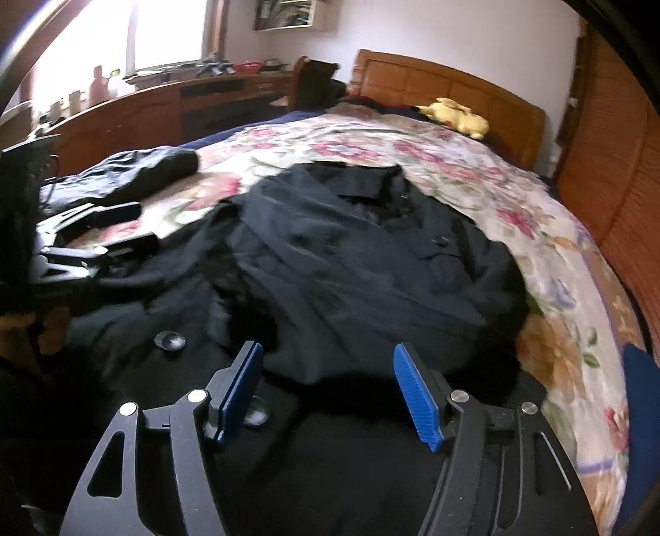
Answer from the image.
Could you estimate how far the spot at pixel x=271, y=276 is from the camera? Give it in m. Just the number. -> 0.292
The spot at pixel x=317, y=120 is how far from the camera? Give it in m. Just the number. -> 1.040
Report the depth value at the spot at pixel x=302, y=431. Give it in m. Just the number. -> 0.174
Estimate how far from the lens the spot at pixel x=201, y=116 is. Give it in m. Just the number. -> 1.055
